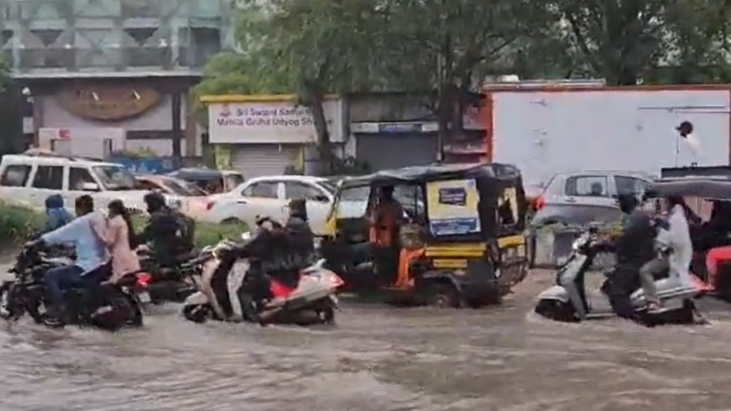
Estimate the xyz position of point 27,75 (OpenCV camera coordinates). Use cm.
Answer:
(-1258, -486, 5725)

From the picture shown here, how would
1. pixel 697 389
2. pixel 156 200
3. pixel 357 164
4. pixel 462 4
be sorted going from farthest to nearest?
pixel 357 164 → pixel 462 4 → pixel 156 200 → pixel 697 389

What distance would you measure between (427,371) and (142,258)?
606cm

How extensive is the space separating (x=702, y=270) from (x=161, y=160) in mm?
33963

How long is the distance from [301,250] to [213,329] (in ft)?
3.86

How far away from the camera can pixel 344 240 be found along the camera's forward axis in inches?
711

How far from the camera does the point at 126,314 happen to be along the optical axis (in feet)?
50.7

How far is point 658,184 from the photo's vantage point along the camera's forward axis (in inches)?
654

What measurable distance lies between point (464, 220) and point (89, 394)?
657 centimetres

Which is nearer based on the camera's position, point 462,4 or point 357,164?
point 462,4

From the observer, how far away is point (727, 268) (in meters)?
17.4

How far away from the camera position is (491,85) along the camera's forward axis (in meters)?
28.8

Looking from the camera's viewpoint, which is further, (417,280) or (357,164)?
(357,164)

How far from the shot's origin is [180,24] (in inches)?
2269

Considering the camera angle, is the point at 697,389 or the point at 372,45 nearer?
the point at 697,389

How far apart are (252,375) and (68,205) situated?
14.9m

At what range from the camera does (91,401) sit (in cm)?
1099

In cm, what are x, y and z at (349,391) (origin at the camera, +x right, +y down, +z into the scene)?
(-12, 137, 1130)

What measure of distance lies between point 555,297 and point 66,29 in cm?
4468

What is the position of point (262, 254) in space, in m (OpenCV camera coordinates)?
(-1.03, 0.49, 15.33)

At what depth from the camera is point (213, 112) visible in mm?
44250

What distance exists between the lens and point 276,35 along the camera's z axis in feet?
124

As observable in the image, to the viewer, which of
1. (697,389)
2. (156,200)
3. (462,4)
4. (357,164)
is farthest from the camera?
(357,164)
